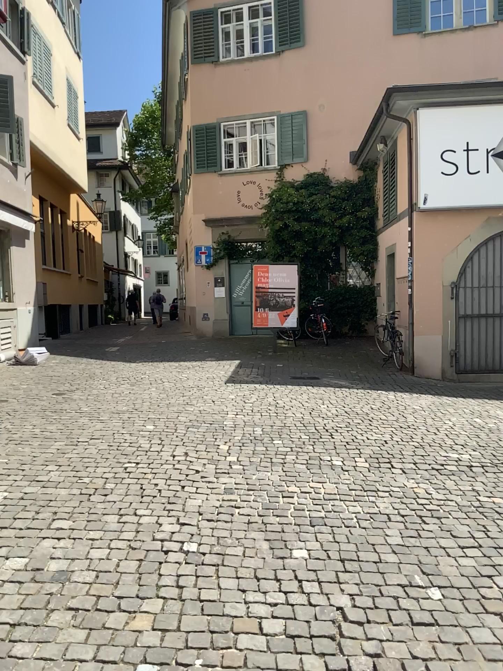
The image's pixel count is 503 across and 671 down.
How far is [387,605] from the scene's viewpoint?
103 inches

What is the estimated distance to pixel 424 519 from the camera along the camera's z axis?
3.58 meters

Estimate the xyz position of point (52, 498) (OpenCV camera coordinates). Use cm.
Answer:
(-134, 110, 373)

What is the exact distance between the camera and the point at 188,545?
3111mm

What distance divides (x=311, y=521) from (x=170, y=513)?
89 centimetres

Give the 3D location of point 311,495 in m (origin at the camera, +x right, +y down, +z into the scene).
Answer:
(0.42, 1.15, 3.97)

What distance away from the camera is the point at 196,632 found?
234cm

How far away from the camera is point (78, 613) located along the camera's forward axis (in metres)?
2.45

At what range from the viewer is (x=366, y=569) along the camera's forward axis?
2.93 meters

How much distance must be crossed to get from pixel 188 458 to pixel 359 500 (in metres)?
1.48

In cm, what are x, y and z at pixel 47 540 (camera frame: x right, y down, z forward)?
(-115, 116, 314)

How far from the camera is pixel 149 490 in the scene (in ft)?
12.8

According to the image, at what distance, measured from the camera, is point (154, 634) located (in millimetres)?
2318

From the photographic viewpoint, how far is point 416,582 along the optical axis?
111 inches
